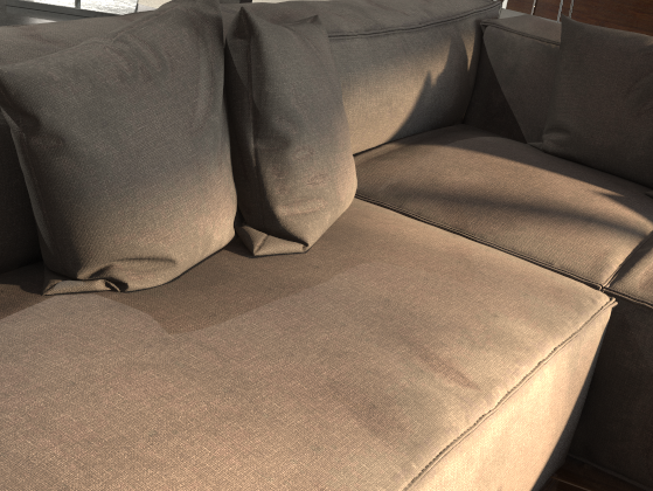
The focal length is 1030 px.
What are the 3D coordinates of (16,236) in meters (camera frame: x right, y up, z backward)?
(-0.44, 0.01, -1.50)

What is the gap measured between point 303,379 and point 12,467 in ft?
1.28

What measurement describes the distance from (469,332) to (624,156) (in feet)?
3.34

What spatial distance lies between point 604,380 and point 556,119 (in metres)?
0.83

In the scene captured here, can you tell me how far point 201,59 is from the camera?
159 cm

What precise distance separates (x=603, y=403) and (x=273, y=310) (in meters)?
0.75

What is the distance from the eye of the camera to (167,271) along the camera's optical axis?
1.50 metres

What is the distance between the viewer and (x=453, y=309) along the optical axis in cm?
161

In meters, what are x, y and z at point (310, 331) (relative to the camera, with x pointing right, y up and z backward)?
(-0.02, -0.12, -1.43)

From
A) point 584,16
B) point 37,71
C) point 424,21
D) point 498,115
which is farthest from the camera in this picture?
point 584,16

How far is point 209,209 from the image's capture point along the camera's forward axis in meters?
1.56

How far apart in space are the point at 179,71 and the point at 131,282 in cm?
32

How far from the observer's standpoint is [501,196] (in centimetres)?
213

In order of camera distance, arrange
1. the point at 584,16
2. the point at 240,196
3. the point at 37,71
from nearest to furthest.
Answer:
the point at 37,71 < the point at 240,196 < the point at 584,16

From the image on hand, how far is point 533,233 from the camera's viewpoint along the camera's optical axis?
2.02m

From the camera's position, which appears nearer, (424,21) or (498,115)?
(424,21)

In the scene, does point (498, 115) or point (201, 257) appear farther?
point (498, 115)

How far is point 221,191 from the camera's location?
1.60m

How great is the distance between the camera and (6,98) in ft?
4.38

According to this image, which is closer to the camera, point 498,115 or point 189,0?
point 189,0

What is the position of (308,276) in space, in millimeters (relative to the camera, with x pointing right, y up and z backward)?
(-27, -48, -1601)

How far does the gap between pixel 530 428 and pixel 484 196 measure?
2.23 feet

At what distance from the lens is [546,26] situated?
2.74 metres
